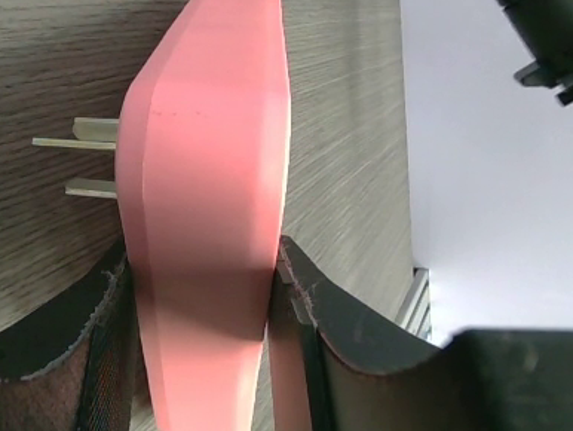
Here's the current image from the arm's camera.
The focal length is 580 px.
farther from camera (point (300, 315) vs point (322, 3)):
point (322, 3)
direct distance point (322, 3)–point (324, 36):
19 mm
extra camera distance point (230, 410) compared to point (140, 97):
65 mm
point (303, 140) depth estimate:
321 mm
